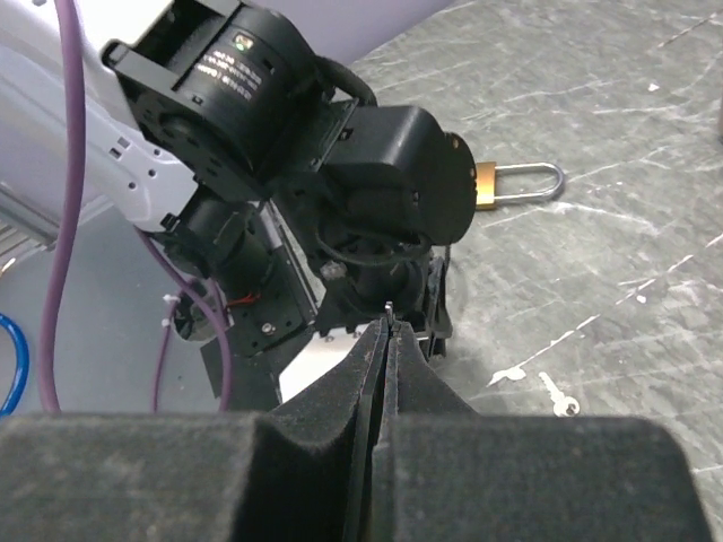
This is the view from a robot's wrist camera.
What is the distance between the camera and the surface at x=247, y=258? ~51.6 centimeters.
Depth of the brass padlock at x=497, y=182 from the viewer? ~51.7 centimeters.
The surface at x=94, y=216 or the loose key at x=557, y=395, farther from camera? The surface at x=94, y=216.
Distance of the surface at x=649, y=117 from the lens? ~48.8 centimeters.
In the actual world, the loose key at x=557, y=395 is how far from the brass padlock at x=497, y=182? ~23.6 centimeters.
